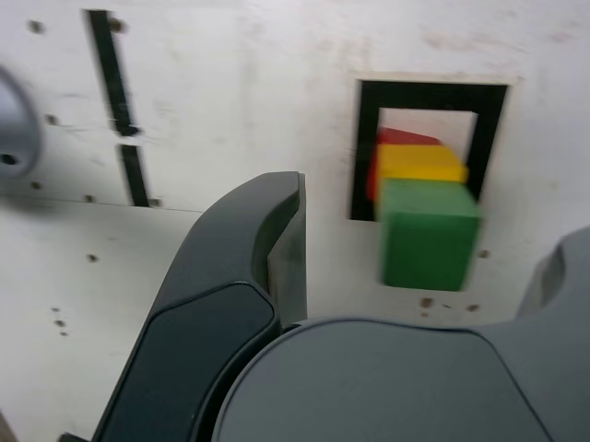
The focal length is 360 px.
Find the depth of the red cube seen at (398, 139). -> About 24.5 centimeters from the camera.
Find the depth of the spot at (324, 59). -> About 23.4 centimeters from the camera.
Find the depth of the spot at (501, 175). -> About 24.8 centimeters from the camera.
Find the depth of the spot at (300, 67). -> About 23.8 centimeters from the camera.
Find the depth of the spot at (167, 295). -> About 7.6 centimeters from the camera.
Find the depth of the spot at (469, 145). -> About 24.3 centimeters from the camera.
